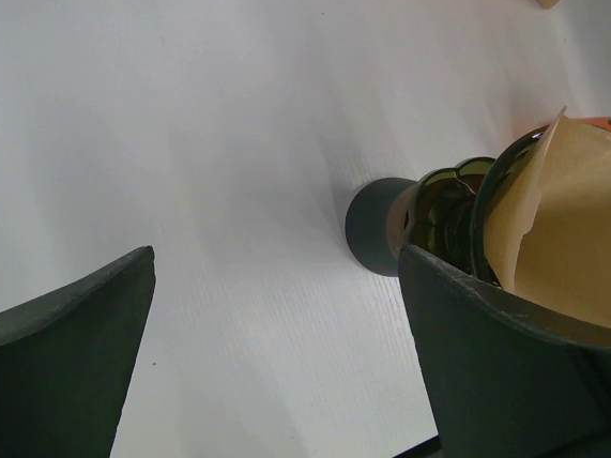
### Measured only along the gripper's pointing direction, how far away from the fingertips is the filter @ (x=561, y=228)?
1.6 in

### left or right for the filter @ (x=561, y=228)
right

